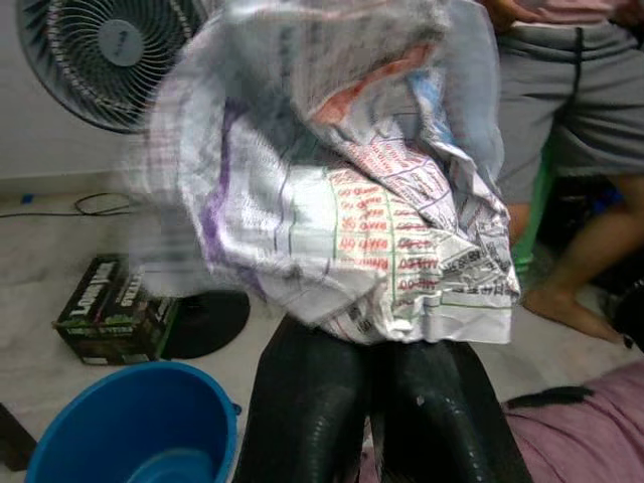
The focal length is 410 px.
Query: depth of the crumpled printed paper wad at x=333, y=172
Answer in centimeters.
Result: The camera is 8.3 cm from the crumpled printed paper wad at x=333, y=172.
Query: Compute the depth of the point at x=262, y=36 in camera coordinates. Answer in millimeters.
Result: Somewhere near 67 mm.
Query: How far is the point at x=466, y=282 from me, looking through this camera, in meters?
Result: I'd estimate 0.071 m.
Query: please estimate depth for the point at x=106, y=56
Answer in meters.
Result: 0.593 m or so.
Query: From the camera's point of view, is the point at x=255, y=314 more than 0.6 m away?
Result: yep
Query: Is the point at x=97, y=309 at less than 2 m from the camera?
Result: yep
